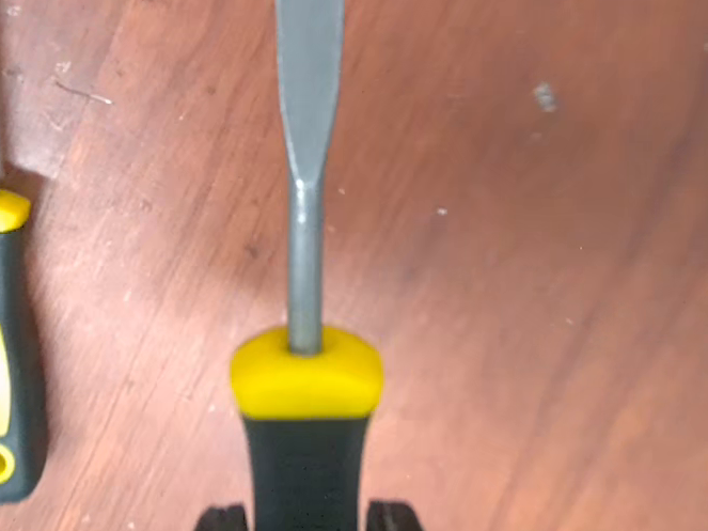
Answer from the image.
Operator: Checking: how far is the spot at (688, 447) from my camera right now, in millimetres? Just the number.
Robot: 188
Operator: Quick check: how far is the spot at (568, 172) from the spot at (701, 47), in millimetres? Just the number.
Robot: 38
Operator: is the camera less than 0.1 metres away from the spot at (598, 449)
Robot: No.
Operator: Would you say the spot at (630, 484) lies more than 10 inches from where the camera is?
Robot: No.
